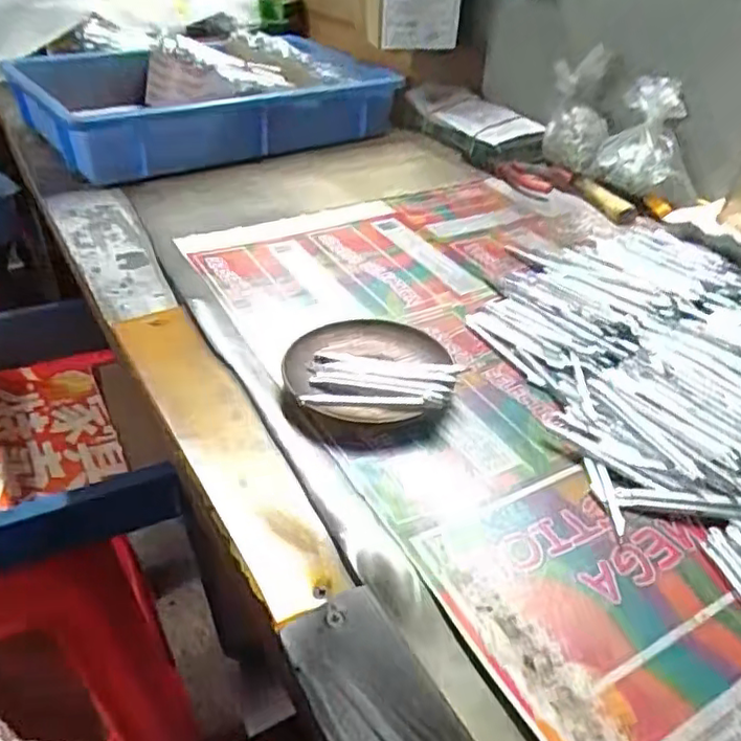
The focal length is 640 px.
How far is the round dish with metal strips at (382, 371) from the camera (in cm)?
44.9
